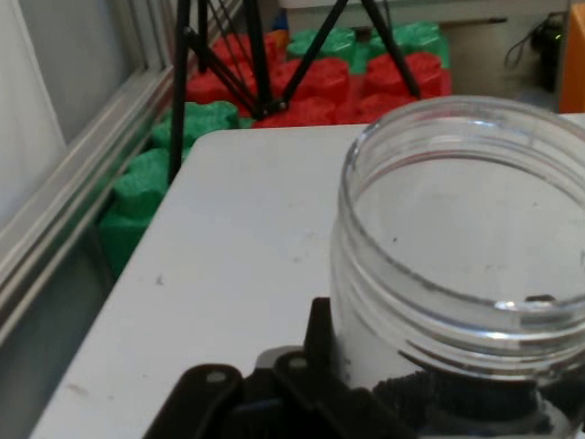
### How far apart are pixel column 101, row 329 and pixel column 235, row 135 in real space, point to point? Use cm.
Somewhere around 34.2 centimetres.

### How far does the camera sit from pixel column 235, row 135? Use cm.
83.4 centimetres from the camera.

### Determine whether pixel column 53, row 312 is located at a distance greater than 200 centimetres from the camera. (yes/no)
No

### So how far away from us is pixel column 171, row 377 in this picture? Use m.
Around 0.515 metres.

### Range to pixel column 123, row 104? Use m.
Approximately 0.991 metres.

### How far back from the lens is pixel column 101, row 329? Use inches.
Somewhere near 22.3 inches.

